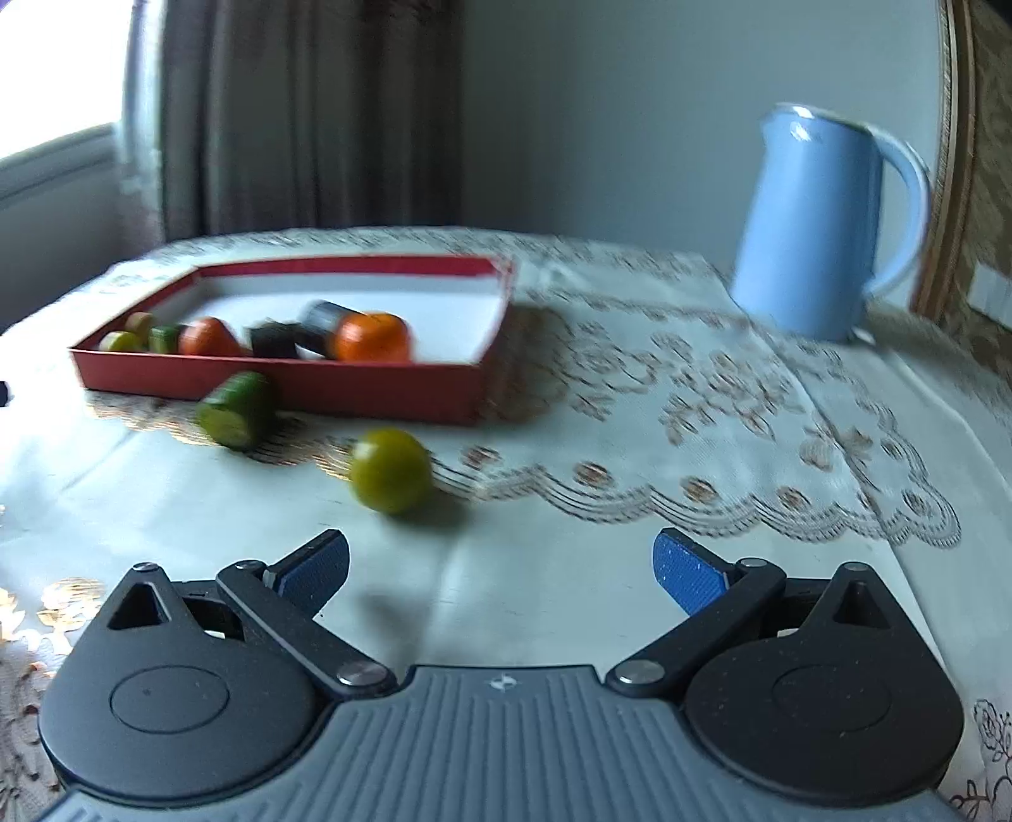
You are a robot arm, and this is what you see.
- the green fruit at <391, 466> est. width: 32 mm
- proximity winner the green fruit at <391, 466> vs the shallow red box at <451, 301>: the green fruit
